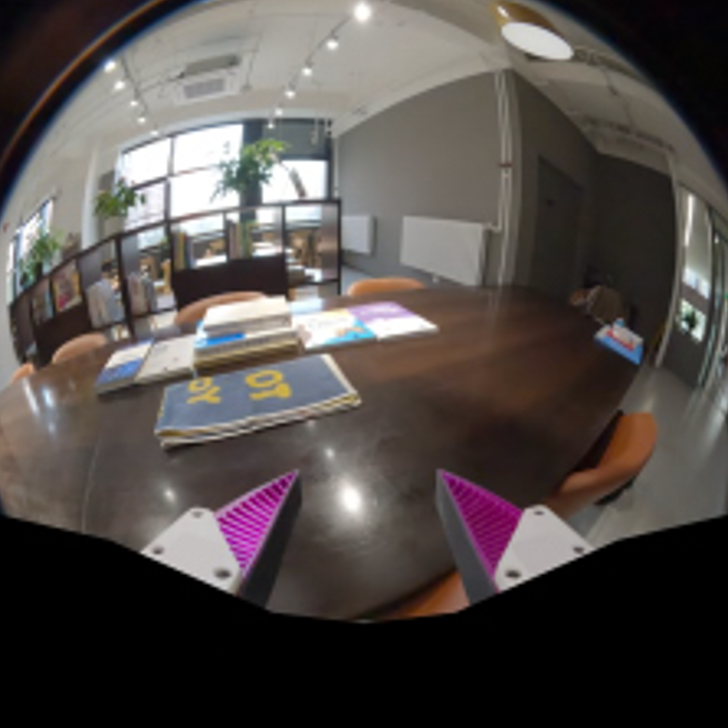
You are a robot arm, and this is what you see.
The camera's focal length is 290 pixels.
(1) distance from camera to the spot at pixel 490,332 in metres?
Solution: Approximately 0.83 meters.
(2) Looking at this photo, what's the depth of the spot at pixel 496,250 in metres?
Solution: Approximately 2.48 meters.
(3) the spot at pixel 516,162 vs the spot at pixel 424,526, which is further away
Solution: That's the spot at pixel 516,162.
